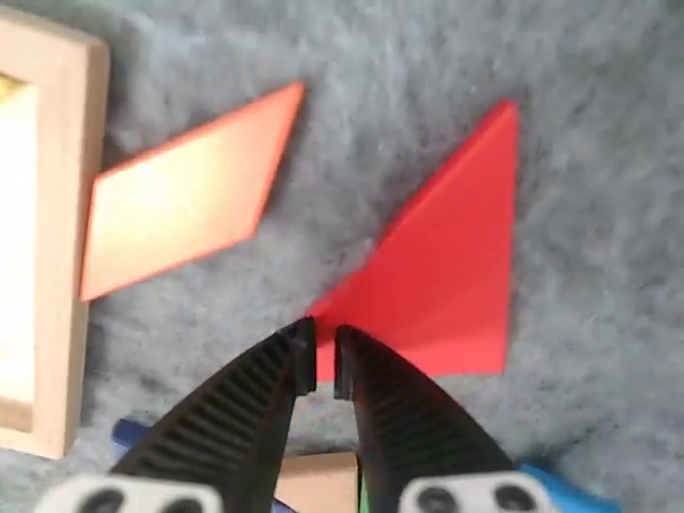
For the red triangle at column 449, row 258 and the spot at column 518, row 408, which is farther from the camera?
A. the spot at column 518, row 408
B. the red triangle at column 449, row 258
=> A. the spot at column 518, row 408
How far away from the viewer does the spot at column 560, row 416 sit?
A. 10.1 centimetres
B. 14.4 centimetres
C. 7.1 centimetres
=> B. 14.4 centimetres
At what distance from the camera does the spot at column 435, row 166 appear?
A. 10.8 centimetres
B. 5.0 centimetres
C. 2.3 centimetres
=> A. 10.8 centimetres
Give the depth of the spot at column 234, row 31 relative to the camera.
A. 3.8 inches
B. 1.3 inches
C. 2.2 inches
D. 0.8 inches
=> A. 3.8 inches
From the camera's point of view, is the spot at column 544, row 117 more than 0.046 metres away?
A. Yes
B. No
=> A. Yes
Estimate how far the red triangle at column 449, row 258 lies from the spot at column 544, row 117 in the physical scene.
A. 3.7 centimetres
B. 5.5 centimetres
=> A. 3.7 centimetres
